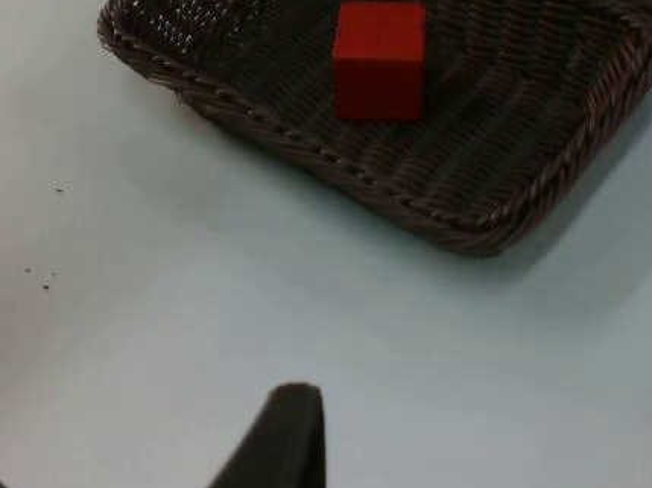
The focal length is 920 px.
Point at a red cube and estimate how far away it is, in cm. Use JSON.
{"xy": [380, 44], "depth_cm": 51.0}
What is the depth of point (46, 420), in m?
0.438
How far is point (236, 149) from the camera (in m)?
0.550
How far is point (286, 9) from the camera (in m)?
0.615
